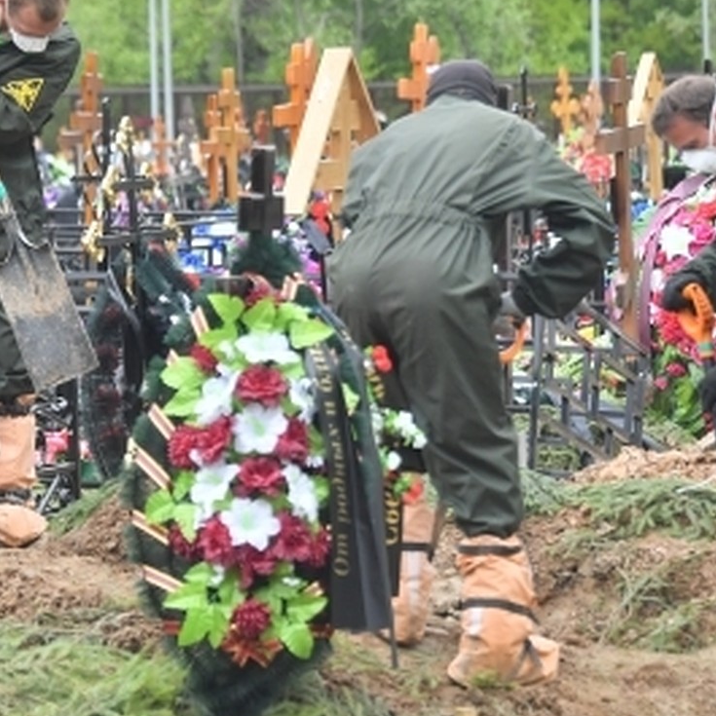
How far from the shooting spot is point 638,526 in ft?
68.4

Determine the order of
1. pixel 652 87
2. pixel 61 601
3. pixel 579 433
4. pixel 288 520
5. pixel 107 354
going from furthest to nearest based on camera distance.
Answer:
pixel 652 87 > pixel 579 433 > pixel 107 354 > pixel 61 601 > pixel 288 520

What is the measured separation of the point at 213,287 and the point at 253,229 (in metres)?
0.18

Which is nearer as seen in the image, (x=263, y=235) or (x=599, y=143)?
(x=263, y=235)

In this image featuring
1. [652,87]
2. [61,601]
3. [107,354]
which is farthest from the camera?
[652,87]

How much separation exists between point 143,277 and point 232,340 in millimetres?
7829

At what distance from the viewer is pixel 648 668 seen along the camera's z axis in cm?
1702

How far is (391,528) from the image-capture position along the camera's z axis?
1579 cm

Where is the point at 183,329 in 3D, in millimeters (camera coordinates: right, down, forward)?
(-431, -70, 14598)

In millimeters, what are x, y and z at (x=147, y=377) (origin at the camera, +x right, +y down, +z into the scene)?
(-538, 50, 15120)

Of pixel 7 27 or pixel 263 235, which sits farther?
pixel 7 27

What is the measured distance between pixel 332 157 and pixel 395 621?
9322 millimetres

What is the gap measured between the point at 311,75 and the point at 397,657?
2298cm

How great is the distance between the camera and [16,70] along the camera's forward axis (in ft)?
64.0

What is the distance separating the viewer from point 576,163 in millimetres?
38245

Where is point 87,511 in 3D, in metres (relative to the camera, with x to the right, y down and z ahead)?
(-0.96, 0.55, 21.03)

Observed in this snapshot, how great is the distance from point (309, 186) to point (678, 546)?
4.20 meters

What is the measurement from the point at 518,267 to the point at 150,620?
256 cm

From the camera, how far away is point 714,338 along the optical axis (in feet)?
74.8

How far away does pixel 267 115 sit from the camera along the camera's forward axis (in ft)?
236

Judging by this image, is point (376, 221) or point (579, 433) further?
point (579, 433)

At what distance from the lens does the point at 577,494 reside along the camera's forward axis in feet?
71.6

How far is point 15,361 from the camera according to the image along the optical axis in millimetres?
19722
